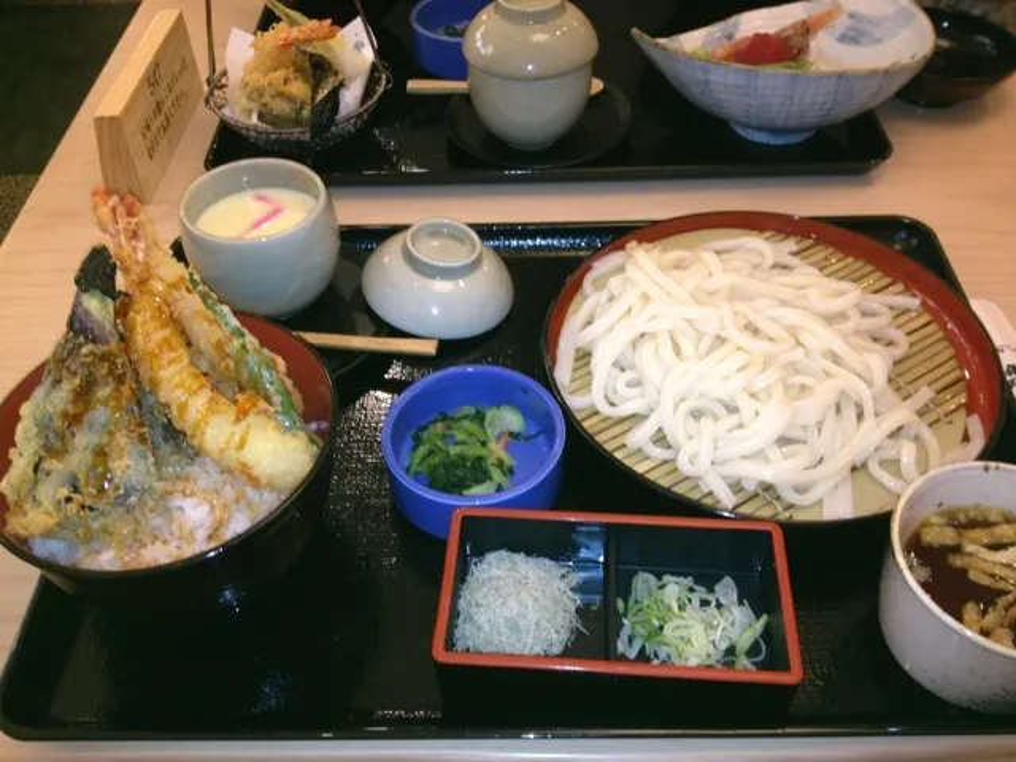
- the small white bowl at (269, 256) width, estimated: 88mm
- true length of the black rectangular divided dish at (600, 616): 157mm
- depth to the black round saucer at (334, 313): 767mm
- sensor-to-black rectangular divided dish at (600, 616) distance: 633mm
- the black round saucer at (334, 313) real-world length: 128mm
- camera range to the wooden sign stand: 851mm
